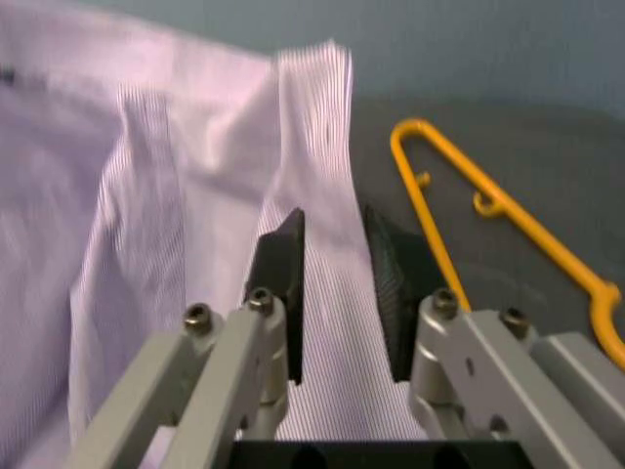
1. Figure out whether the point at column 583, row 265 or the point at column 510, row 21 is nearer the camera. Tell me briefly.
Looks like the point at column 583, row 265.
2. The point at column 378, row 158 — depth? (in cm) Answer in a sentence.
Its depth is about 37.3 cm.
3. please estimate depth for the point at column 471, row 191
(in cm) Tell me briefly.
32.2 cm or so.
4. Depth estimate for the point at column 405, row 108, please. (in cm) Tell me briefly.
About 42.9 cm from the camera.
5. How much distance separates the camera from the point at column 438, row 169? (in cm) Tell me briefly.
34.4 cm from the camera.
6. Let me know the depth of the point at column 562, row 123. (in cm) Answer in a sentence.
I'd estimate 36.4 cm.
